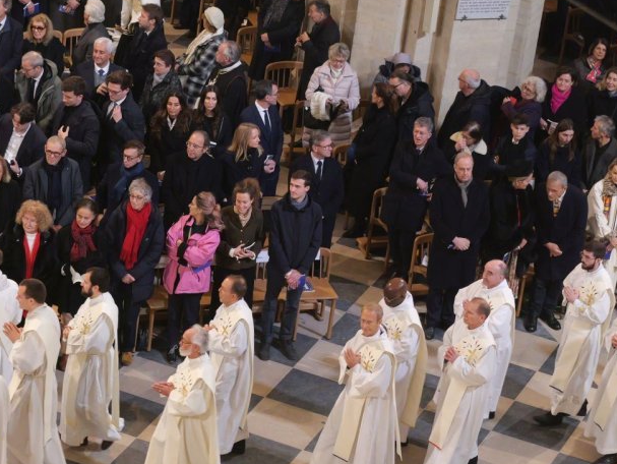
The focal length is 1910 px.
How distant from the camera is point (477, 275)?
15.8 m

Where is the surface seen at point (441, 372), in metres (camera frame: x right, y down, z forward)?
(0.99, 1.04, 14.22)

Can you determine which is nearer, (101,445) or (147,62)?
(101,445)

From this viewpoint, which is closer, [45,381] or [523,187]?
[45,381]

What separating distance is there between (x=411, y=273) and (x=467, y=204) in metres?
0.95

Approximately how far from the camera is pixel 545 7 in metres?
20.1

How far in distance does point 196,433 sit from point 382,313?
1560mm

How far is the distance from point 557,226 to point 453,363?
2438mm

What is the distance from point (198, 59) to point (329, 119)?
4.19 ft

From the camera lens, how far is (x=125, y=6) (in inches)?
685

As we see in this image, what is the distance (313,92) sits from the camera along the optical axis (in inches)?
654

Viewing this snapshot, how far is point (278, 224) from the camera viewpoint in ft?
47.7

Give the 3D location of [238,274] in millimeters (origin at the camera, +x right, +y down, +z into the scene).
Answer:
(-528, 317, 14405)

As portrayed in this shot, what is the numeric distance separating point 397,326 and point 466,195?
6.85ft

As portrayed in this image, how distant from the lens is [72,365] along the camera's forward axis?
13234mm

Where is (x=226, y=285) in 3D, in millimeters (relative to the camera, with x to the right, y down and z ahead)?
(-554, 359, 12874)

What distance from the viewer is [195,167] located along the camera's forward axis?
1496cm

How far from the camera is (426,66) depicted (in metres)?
17.4

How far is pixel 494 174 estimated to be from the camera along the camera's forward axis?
1559cm

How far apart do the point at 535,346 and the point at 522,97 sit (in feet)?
7.10
